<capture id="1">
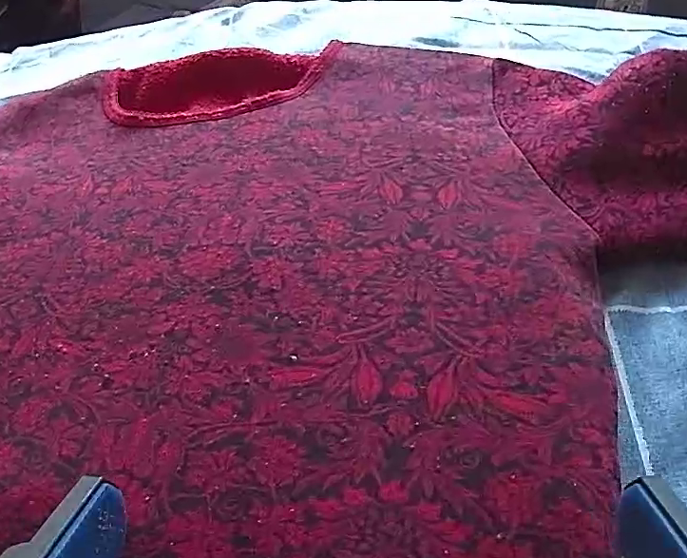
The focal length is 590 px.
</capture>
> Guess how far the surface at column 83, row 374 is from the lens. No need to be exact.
21 cm
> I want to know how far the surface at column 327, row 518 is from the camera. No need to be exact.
16 cm
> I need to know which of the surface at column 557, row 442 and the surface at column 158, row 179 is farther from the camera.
The surface at column 158, row 179
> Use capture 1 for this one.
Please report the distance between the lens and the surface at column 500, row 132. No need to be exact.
32 cm
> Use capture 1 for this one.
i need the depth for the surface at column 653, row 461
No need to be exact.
19 cm
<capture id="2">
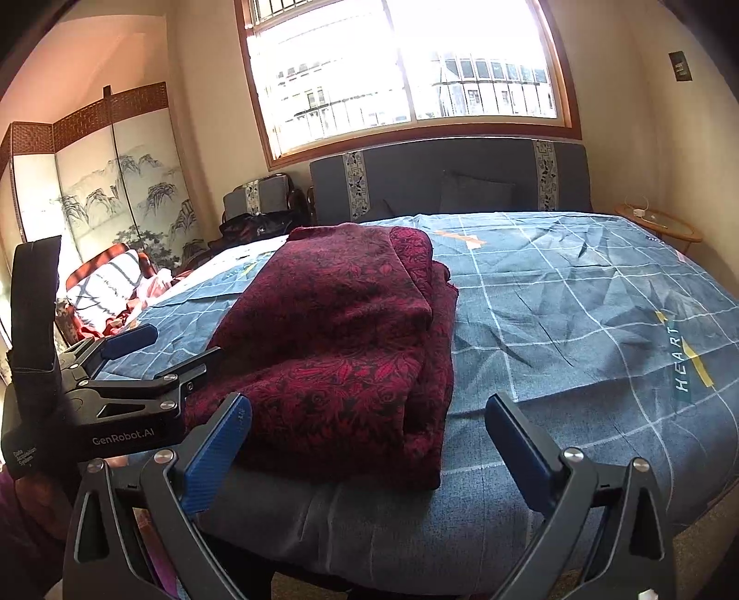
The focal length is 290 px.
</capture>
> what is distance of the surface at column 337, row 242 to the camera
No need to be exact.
32 cm
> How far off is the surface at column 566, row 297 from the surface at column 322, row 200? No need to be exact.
152 cm
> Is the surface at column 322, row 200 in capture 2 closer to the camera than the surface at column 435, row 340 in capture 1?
No
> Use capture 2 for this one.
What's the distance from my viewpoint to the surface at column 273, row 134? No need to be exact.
163 cm
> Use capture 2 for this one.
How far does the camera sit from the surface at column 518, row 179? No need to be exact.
117 cm
